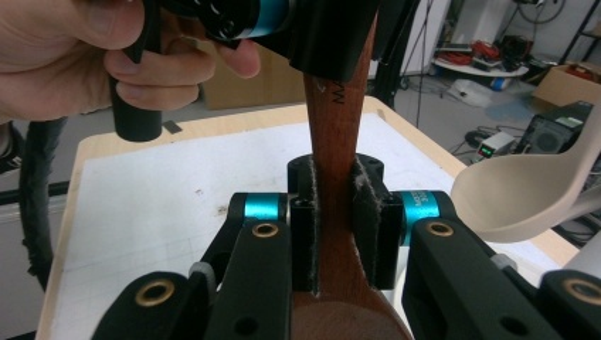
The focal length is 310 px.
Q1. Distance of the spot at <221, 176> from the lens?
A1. Approx. 43.8cm

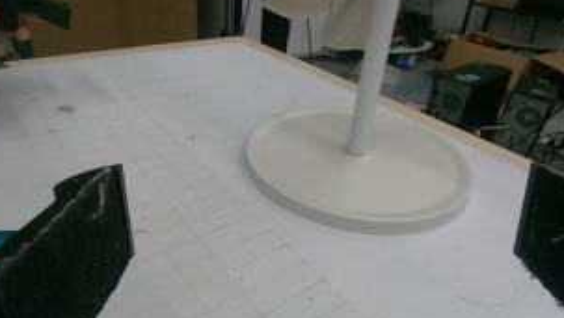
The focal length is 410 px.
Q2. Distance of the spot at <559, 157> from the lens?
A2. Approx. 180.5cm

